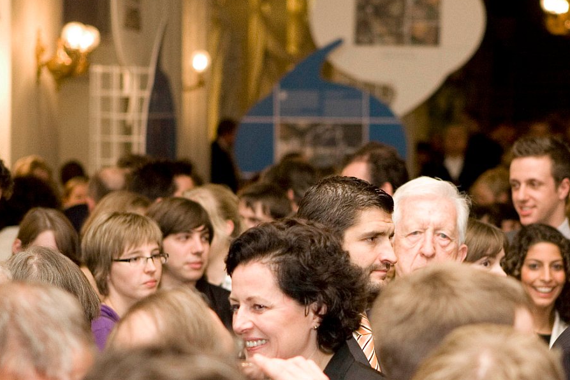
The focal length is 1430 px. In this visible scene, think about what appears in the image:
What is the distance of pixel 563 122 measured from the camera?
19.4 meters

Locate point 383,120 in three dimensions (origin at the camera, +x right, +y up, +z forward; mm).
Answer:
(730, 513, 10595)

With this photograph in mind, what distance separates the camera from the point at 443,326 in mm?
2568

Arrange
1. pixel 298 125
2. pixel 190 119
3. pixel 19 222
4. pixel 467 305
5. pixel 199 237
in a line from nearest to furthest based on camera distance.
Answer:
1. pixel 467 305
2. pixel 199 237
3. pixel 19 222
4. pixel 298 125
5. pixel 190 119

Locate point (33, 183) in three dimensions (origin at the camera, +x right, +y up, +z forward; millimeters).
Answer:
(-1452, 36, 8409)

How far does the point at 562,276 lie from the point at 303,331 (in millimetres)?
2550

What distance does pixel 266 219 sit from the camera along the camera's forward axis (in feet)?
23.4

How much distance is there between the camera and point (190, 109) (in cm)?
1815

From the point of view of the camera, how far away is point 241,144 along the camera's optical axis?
1101cm

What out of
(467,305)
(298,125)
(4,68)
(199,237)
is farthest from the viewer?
(4,68)

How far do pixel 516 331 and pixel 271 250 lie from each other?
139 centimetres

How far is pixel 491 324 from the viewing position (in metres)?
2.48

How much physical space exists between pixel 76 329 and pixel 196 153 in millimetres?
15464

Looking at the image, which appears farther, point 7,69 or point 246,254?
point 7,69

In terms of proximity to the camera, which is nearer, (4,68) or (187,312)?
(187,312)

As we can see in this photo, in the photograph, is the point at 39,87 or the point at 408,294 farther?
the point at 39,87

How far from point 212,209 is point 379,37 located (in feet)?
14.1

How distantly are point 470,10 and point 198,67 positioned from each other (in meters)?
7.99

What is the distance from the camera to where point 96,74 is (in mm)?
15565

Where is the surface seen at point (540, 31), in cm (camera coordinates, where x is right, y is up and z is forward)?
(480, 298, 2666)

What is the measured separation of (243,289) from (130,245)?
5.77ft

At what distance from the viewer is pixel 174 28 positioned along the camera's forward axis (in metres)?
17.4

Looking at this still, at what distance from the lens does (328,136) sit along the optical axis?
10691mm
